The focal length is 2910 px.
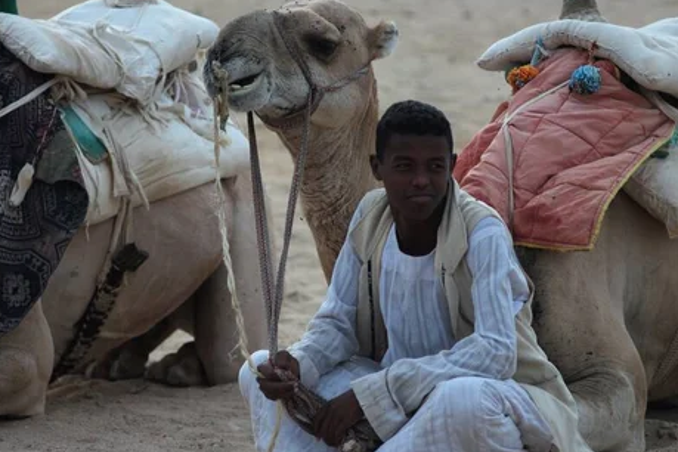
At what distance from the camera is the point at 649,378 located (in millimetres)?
10479

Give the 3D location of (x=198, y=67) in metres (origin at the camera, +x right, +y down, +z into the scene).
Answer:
(-0.61, -0.69, 12.61)

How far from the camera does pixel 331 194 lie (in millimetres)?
9674

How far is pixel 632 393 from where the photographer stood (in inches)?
372

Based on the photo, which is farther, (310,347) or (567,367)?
(567,367)

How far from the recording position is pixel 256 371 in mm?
7817

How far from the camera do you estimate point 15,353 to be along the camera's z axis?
34.7 ft

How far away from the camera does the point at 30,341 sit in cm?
1069

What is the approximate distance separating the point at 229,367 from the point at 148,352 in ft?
2.23

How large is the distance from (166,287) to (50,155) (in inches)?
47.9

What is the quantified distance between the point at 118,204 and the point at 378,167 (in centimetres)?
342

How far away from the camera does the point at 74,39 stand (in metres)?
11.0

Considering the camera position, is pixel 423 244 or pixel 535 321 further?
pixel 535 321

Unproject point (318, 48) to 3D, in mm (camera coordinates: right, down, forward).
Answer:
(-66, -571, 9320)

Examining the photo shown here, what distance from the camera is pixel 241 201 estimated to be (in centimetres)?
1221

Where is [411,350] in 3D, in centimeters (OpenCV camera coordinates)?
(20, 34, 790)

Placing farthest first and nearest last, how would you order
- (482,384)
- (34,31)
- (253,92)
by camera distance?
(34,31)
(253,92)
(482,384)

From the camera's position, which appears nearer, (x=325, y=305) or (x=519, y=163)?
(x=325, y=305)

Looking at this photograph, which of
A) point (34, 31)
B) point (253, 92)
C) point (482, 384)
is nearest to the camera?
point (482, 384)

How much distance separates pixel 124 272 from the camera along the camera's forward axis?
11337 millimetres

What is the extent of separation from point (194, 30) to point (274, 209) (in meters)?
5.46

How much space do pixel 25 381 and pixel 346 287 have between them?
9.04ft

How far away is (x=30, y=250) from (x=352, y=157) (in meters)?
1.41
